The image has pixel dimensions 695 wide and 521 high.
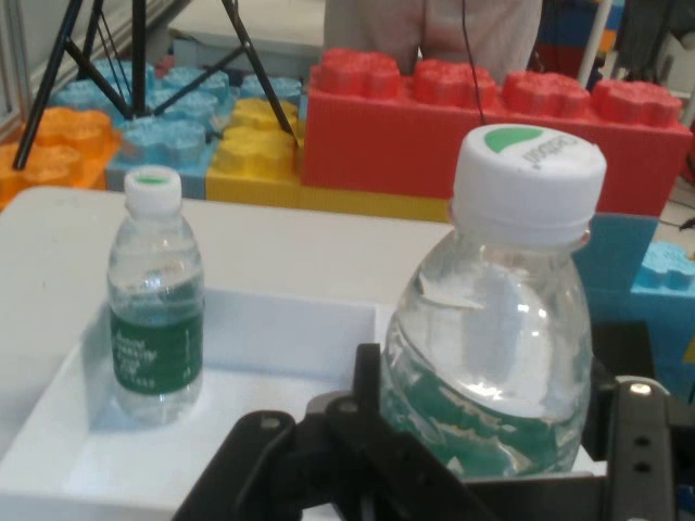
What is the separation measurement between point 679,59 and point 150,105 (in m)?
2.43

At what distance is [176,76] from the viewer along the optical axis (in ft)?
4.25

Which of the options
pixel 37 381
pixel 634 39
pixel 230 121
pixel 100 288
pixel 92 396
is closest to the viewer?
pixel 92 396

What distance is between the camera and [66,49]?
931 mm

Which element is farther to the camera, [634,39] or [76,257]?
[634,39]

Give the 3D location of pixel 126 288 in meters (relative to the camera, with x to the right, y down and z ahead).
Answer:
(-0.136, 0.018, 0.406)

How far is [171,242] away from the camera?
404 millimetres

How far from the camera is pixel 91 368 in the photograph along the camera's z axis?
445mm

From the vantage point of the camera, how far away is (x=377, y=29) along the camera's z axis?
3.469ft

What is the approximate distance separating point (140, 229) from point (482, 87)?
2.353 feet

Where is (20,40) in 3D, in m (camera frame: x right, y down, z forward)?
(-0.503, -0.336, 1.015)

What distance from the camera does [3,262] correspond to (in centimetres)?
62.1

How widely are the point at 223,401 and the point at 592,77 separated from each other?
9.689 feet

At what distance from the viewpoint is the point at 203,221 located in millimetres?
725

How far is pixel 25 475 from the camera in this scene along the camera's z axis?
36.4 centimetres

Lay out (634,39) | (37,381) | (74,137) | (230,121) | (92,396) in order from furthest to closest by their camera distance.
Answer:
(634,39)
(230,121)
(74,137)
(37,381)
(92,396)

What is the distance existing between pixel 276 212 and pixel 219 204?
0.215 feet

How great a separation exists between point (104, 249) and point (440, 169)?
21.88 inches

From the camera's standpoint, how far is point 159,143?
3.344 ft

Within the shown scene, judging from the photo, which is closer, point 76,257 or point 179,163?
point 76,257

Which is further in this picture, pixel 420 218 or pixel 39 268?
pixel 420 218

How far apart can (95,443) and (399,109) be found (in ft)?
2.24

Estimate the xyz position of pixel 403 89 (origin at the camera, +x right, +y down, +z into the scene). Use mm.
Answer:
(86, -267, 1033)
